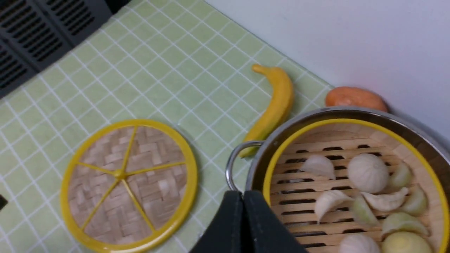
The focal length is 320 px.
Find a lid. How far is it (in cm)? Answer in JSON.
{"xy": [128, 189], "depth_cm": 46.2}
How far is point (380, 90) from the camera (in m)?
0.446
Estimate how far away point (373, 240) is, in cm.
37.4
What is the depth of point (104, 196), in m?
0.465
